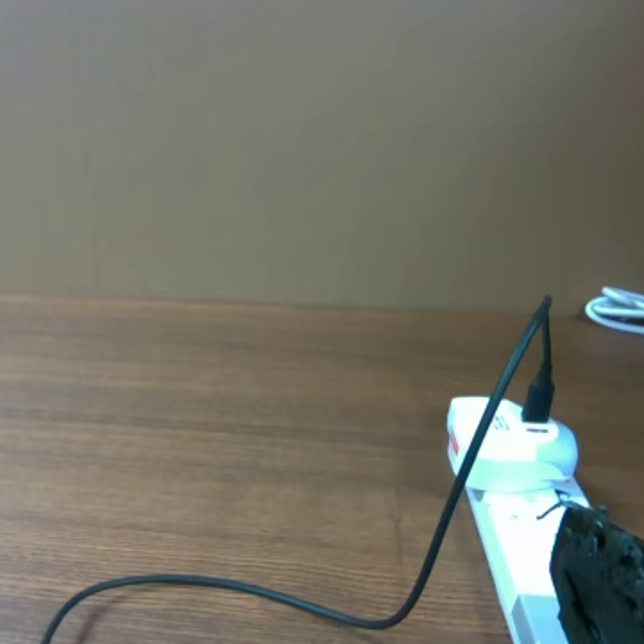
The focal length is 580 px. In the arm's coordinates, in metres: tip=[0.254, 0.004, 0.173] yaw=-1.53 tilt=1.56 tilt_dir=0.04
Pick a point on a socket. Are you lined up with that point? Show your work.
Socket: pixel (528, 535)
Going straight down, the gripper lands: below the image
Offset right in the image ≈ 0.139 m
Offset up in the image ≈ 0.158 m
Image right, in the arm's axes = (cos(yaw), sin(yaw)) = (cos(-1.53), sin(-1.53)) = (0.041, -0.999)
Image up, in the arm's axes = (-sin(yaw), cos(yaw)) = (0.999, 0.041)
Move = offset right * image right + offset up * image up = 0.139 * (0.041, -0.999) + 0.158 * (0.999, 0.041) = (0.164, -0.132) m
Target = tip + move = (0.254, 0.004) + (0.164, -0.132) = (0.418, -0.128) m
Length of the move = sqrt(0.164^2 + (-0.132)^2) = 0.211 m
Lined up (within 0.02 m)? 0.211 >= 0.02, so no
